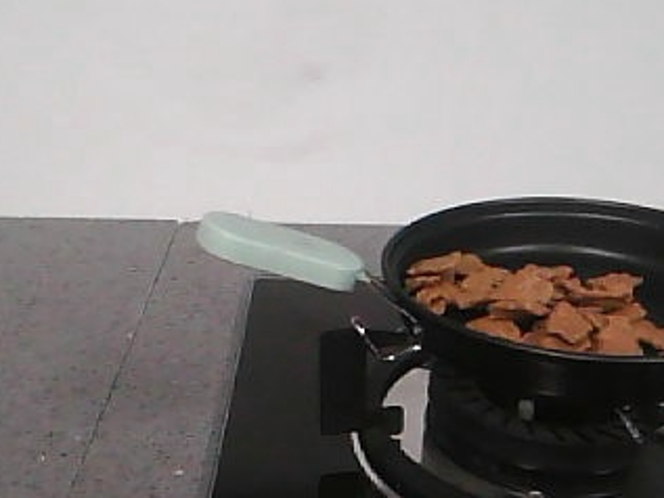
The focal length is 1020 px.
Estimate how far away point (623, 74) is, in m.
0.664
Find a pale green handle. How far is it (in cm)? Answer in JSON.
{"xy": [281, 250], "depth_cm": 37.8}
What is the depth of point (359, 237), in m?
0.696
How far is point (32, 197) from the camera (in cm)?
71.4
